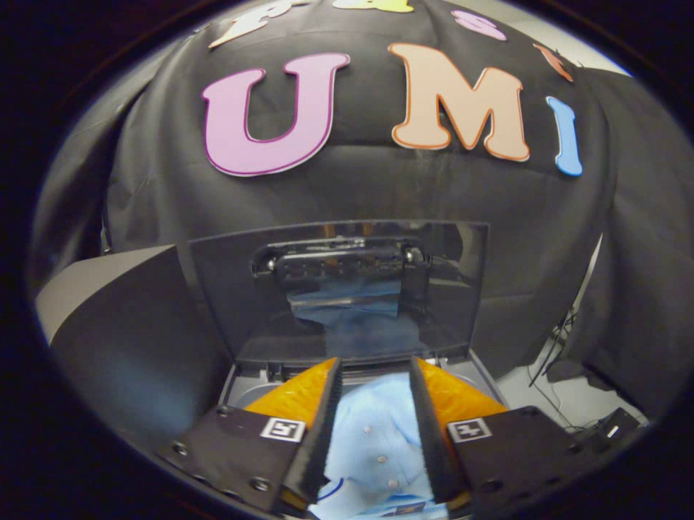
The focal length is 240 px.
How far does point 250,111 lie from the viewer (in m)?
0.329

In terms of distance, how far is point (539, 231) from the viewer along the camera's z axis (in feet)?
1.394

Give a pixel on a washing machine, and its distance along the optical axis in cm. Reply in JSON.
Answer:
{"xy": [476, 370], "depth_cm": 26.3}

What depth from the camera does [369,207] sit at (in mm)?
407

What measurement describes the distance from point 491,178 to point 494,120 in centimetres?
14.7

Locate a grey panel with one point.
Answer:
(110,289)

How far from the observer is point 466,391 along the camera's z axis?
86mm

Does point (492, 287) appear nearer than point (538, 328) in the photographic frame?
Yes

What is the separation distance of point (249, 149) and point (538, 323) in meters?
0.927

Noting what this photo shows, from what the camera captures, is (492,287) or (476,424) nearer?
(476,424)

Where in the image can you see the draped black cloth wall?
[637, 289]

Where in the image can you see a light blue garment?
(375, 448)

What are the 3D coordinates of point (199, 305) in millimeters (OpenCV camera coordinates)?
(-211, 68, 282)

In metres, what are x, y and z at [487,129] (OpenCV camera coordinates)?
(0.261, -0.303, 0.336)

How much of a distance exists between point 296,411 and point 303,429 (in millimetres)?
19

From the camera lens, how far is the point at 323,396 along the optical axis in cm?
9.5

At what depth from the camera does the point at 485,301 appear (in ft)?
1.611

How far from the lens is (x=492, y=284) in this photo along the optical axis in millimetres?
474

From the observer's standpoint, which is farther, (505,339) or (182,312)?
(505,339)

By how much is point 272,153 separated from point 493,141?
418mm

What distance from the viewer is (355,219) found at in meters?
0.415

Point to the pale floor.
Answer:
[567, 405]
